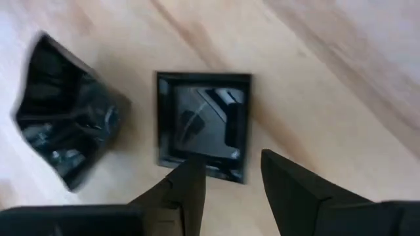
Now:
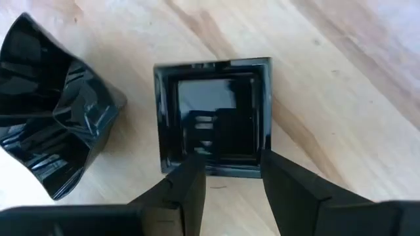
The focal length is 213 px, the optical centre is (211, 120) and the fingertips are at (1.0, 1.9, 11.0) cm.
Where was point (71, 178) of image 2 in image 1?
[84, 171]
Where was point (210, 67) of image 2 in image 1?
[200, 77]
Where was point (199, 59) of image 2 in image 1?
[193, 69]
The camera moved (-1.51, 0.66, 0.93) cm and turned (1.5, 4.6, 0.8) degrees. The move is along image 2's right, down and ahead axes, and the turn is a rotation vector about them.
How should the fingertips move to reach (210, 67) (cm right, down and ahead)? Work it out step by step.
Match in image 1: (200, 77)
Lens distortion: small
Corrected for the turn = (200, 77) rotated by (-1.5, -4.6, -0.8) degrees = (182, 83)
Parallax in x = 182 - 210 = -28 px
Pixels from centre = 182 - 211 = -29 px
Depth = (focal length · move right - pixels from centre · move ahead) / parallax = (213 · (-1.51) - (-29) · 0.93) / (-28) = (-321.63 - (-26.97)) / (-28) = -294.66 / (-28) = 10.5 cm
Right of the camera = (x - centre x) · depth / focal length = (210 - 211) · 10.5 / 213 = 0.0 cm
Down from the camera = (y - centre y) · depth / focal length = (67 - 120) · 10.5 / 213 = -2.6 cm
From the fingertips = (right, down, depth) - fingertips = (0.0, -2.6, 10.5) - (1.0, 1.9, 11.0) = (-1.0, -4.5, -0.5) cm
Between the fingers? no
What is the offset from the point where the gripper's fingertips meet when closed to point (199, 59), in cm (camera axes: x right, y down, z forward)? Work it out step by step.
Match in image 1: (193, 69)
Lens distortion: small
Corrected for the turn = (193, 69) rotated by (-1.5, -4.6, -0.8) degrees = (175, 75)
Parallax in x = 175 - 199 = -24 px
Pixels from centre = 175 - 211 = -36 px
Depth = (focal length · move right - pixels from centre · move ahead) / parallax = (213 · (-1.51) - (-36) · 0.93) / (-24) = (-321.63 - (-33.48)) / (-24) = -288.15 / (-24) = 12.0 cm
Right of the camera = (x - centre x) · depth / focal length = (199 - 211) · 12.0 / 213 = -0.7 cm
Down from the camera = (y - centre y) · depth / focal length = (59 - 120) · 12.0 / 213 = -3.4 cm
From the fingertips = (right, down, depth) - fingertips = (-0.7, -3.4, 12.0) - (1.0, 1.9, 11.0) = (-1.7, -5.3, 1.0) cm
Between the fingers? no
